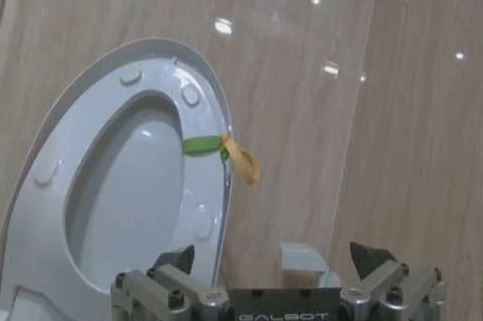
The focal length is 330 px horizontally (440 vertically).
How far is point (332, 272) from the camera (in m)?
0.879
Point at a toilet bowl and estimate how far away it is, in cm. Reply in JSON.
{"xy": [110, 195], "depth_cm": 65.3}
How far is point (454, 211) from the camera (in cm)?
45.0
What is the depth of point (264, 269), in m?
0.962
